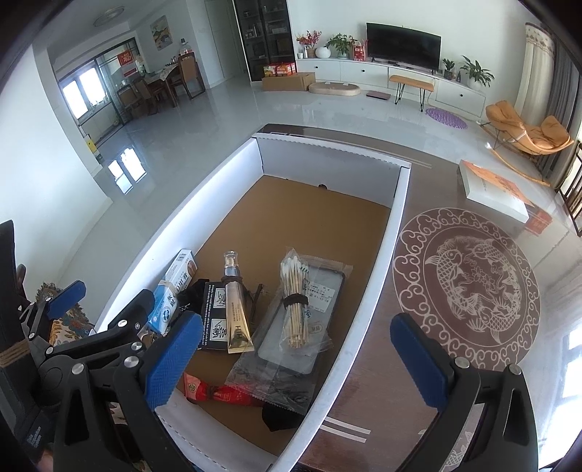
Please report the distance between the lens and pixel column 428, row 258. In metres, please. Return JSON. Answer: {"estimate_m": 0.33}
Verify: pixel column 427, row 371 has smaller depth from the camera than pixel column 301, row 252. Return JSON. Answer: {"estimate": true}
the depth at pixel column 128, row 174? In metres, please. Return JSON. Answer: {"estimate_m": 1.91}
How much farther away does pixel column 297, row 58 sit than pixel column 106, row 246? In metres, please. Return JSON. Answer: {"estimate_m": 0.83}
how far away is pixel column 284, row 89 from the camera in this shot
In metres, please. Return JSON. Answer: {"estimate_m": 2.36}
